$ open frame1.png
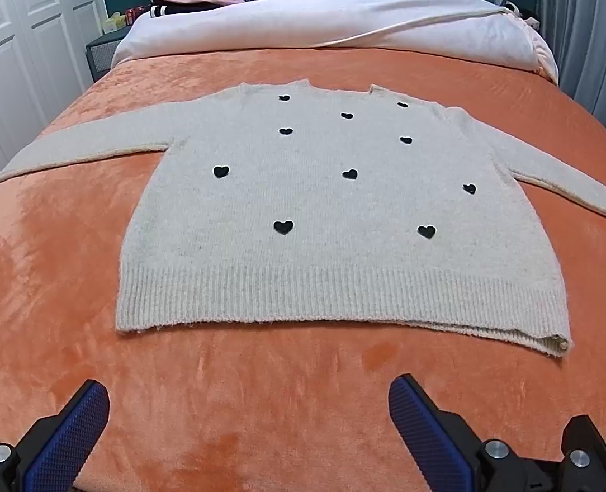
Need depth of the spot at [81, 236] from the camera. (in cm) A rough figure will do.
34 cm
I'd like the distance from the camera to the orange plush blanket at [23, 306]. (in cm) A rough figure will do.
26 cm
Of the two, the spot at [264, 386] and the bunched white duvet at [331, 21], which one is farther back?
the bunched white duvet at [331, 21]
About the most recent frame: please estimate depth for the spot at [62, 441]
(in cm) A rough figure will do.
6 cm
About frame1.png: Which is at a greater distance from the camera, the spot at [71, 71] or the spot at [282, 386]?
the spot at [71, 71]
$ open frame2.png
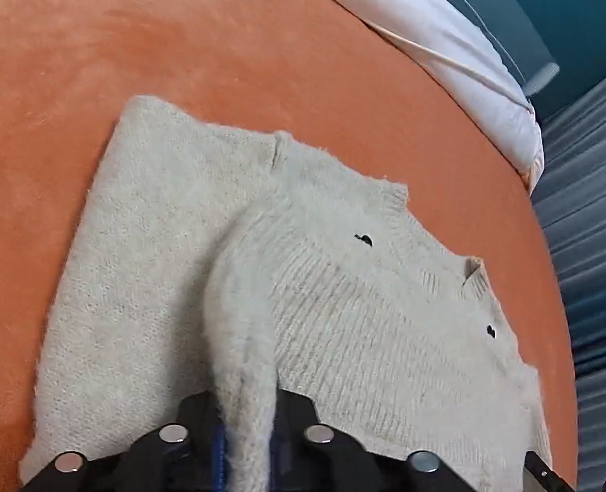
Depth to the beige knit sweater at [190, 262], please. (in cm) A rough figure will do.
14 cm
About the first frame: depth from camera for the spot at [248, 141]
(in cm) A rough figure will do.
47 cm
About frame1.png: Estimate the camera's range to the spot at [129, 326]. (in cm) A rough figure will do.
25 cm
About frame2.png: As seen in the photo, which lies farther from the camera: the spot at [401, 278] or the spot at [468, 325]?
the spot at [468, 325]
